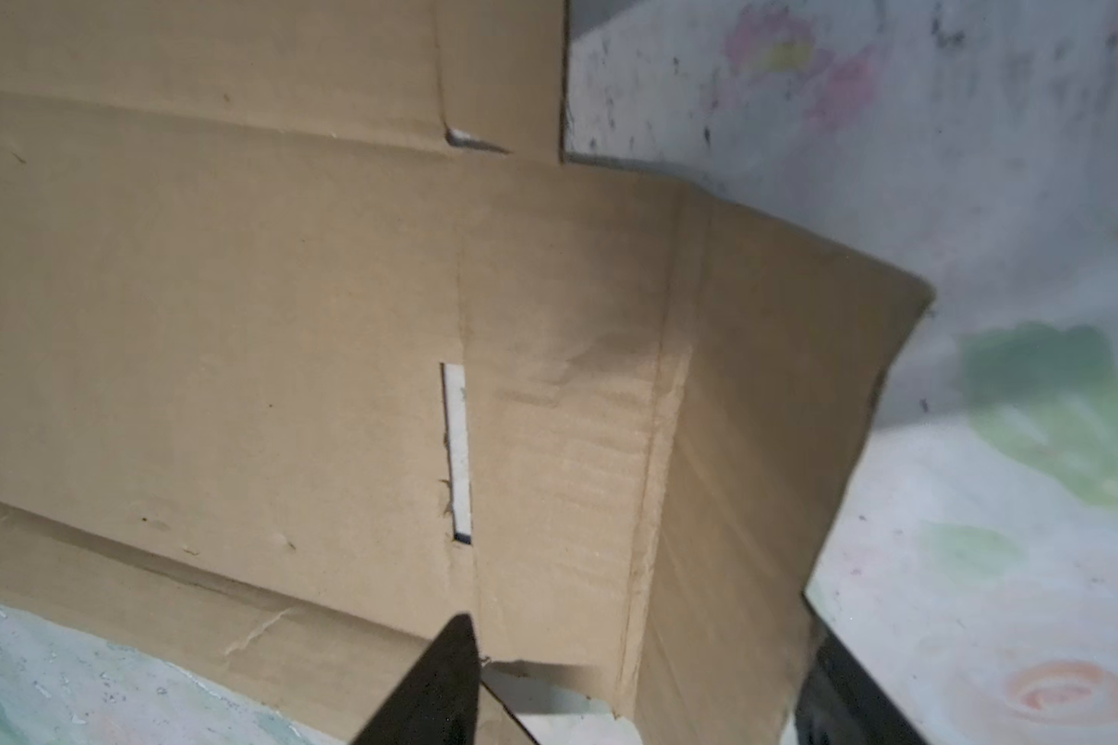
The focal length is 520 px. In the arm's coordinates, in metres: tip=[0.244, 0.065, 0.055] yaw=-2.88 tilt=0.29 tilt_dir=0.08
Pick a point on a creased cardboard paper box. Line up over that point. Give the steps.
Creased cardboard paper box: pixel (198, 248)
Spot straight below the gripper: (665, 495)
Offset right in the image ≈ -0.128 m
Offset up in the image ≈ 0.050 m
Image right, in the arm's axes = (cos(yaw), sin(yaw)) = (cos(-2.88), sin(-2.88)) = (-0.966, -0.259)
Image up, in the arm's axes = (-sin(yaw), cos(yaw)) = (0.259, -0.966)
Move = offset right · image right + offset up · image up = -0.128 · (-0.966, -0.259) + 0.050 · (0.259, -0.966) = (0.137, -0.015) m
New position = tip + move = (0.244, 0.065) + (0.137, -0.015) = (0.381, 0.050) m
Length of the move = √(0.137² + (-0.015)²) = 0.138 m
Lined up before the move (within 0.02 m)? 0.138 ≥ 0.02, so no
